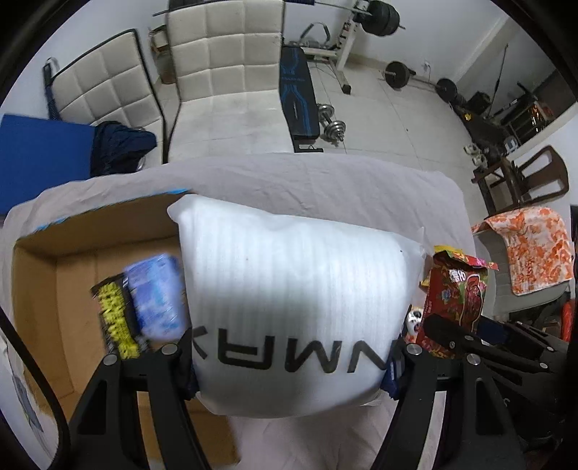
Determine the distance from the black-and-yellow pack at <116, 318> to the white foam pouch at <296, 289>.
Estimated: 27.6 cm.

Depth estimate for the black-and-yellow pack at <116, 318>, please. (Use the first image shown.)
About 20.8 cm.

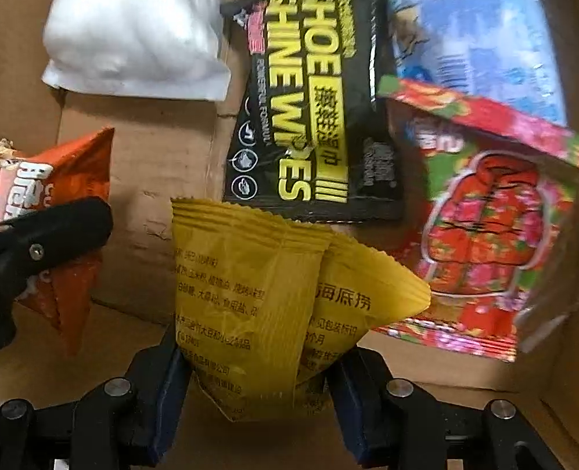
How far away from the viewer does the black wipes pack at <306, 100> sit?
That's 15.0 cm.

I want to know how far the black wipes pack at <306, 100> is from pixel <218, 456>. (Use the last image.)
Around 14.5 cm, point to point.

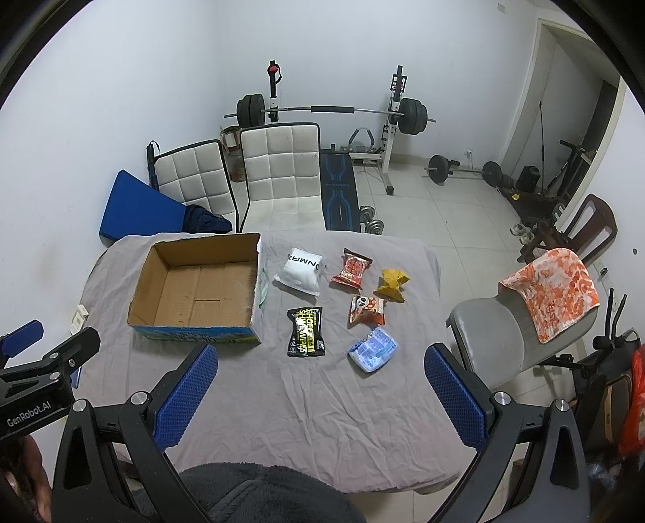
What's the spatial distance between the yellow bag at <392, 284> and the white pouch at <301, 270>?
I get 23.0 cm.

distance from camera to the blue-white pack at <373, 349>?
The blue-white pack at <373, 349> sits about 52.9 cm away.

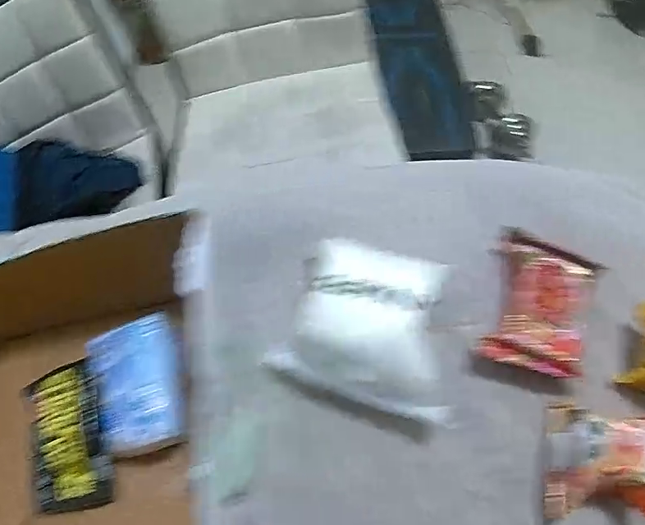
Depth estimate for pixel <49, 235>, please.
Its depth is about 47.5 cm.

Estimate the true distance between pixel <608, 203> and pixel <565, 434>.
It's about 22.3 cm.

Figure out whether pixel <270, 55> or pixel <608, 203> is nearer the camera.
Pixel <608, 203> is in front.

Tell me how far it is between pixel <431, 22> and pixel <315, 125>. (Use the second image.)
They're about 6.9 cm apart.

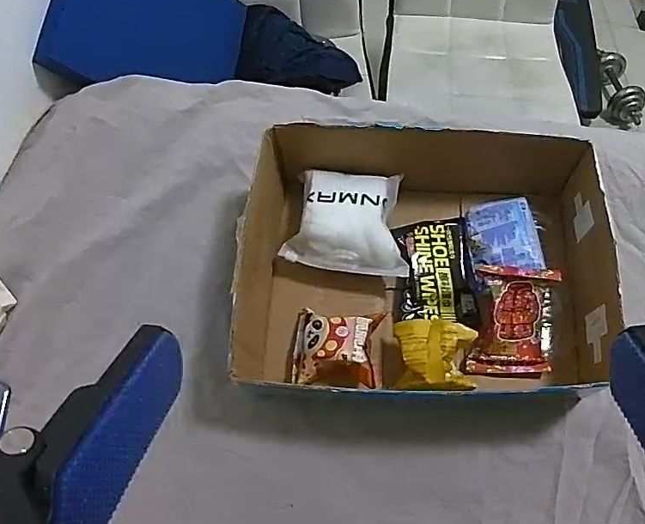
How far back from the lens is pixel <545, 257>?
Roughly 54.9 cm.

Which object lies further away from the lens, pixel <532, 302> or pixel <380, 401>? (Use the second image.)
Pixel <532, 302>.

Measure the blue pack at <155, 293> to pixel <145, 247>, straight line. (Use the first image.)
It comes to 8.2 cm.

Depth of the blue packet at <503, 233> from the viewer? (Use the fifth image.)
Approximately 52.5 cm.

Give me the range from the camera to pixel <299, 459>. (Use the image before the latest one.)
33.9 cm from the camera.

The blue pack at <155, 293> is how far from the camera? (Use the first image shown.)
Close to 20.4 cm.

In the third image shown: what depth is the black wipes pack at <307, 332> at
The depth is 57.6 cm.

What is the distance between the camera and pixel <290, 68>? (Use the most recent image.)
Around 100.1 cm.

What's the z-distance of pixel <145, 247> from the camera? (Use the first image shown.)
Somewhere near 24.9 cm.

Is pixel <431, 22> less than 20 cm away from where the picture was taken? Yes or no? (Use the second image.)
yes

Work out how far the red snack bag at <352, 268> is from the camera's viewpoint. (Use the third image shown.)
Close to 65.6 cm.

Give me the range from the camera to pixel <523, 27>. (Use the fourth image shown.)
Maybe 167.7 cm.

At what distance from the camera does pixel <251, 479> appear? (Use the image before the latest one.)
The camera is 33.3 cm from pixel <251, 479>.

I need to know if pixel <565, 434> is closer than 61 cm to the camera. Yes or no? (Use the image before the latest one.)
yes

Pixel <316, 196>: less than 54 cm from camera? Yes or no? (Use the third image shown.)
no

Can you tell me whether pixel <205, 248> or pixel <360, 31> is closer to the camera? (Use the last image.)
I'd say pixel <205, 248>.

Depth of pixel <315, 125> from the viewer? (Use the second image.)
Close to 15.2 cm.

